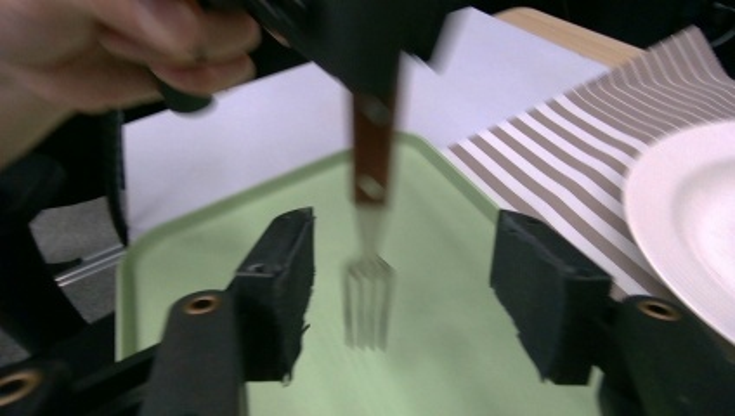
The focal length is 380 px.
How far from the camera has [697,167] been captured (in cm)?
25.8

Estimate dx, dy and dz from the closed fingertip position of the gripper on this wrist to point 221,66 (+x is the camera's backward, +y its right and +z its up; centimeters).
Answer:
(-4.2, -6.9, 6.5)

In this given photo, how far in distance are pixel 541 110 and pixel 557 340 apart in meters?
0.342

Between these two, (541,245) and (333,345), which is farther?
(333,345)

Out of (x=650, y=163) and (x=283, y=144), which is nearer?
(x=650, y=163)

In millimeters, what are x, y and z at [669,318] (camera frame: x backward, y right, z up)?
(-63, 51, -19)

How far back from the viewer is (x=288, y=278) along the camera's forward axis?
2.87 inches

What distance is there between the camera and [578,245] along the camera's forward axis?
0.255 meters

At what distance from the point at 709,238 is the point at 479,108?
0.701ft

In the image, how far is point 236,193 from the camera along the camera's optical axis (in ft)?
1.022

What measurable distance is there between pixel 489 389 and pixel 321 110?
1.040 ft

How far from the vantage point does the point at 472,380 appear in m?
0.204

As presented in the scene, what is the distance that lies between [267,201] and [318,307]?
115 millimetres

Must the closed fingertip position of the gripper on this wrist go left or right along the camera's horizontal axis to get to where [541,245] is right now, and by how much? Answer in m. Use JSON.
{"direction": "right", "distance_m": 0.029}

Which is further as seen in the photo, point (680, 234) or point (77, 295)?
point (77, 295)

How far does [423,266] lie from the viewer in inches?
10.13

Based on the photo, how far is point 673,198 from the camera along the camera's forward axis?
0.795ft

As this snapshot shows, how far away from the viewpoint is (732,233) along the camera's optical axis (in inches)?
9.42

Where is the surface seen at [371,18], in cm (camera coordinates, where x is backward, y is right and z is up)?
(-7.3, 0.1, 3.7)

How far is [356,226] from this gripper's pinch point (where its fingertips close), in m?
0.179

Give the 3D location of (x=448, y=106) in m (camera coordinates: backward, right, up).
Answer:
(-0.390, 0.084, 0.105)

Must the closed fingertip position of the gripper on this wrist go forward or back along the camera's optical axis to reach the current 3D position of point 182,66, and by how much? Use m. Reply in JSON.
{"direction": "forward", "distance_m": 0.036}

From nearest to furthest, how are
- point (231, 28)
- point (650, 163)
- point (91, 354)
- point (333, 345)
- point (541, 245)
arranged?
point (541, 245) < point (231, 28) < point (333, 345) < point (650, 163) < point (91, 354)

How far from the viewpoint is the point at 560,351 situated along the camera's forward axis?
2.91 inches

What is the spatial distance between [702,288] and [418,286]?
0.499 feet

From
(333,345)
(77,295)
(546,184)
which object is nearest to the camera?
(333,345)

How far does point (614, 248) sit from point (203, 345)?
27.2 centimetres
